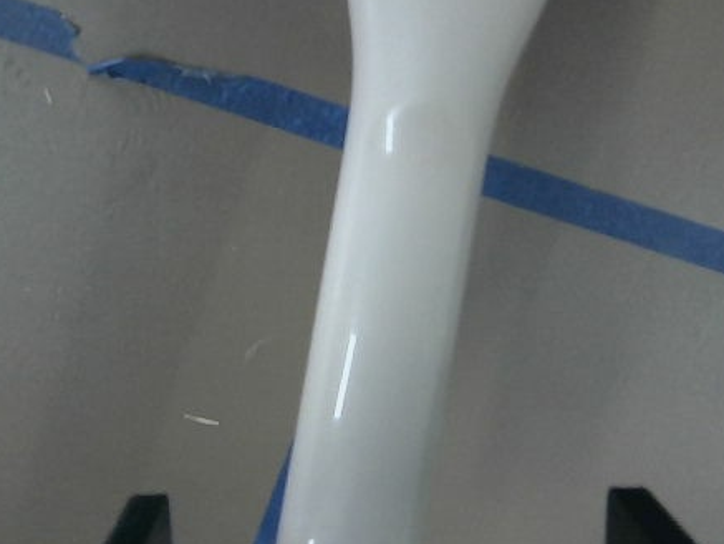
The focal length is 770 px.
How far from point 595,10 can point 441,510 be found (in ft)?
0.458

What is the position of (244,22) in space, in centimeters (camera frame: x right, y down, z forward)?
(-2.6, -5.6, 16.8)

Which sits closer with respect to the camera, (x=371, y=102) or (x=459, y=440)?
(x=371, y=102)

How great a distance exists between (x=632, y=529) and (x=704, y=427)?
0.089 meters

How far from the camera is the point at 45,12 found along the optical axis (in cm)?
16.7

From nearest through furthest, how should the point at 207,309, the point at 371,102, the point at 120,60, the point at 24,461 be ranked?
1. the point at 371,102
2. the point at 120,60
3. the point at 207,309
4. the point at 24,461

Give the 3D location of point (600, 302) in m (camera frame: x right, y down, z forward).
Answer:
(0.060, 0.008, 0.195)

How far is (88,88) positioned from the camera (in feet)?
0.572

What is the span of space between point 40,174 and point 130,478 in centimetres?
9.1

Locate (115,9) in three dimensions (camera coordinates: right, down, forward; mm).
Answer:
(-55, -59, 167)

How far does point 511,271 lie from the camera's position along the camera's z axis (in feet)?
0.630

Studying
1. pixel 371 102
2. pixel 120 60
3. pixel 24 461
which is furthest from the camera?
pixel 24 461

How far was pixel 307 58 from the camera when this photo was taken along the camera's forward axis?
0.562 ft

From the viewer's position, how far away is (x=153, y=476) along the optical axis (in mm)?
220

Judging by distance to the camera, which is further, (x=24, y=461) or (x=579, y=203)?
(x=24, y=461)

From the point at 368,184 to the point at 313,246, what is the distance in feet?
0.240

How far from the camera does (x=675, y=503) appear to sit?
0.221 metres

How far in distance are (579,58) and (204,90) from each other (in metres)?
0.085

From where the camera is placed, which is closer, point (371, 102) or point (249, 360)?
point (371, 102)

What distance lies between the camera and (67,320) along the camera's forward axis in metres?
0.200

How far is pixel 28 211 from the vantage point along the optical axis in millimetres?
187

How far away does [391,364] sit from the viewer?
12.0cm
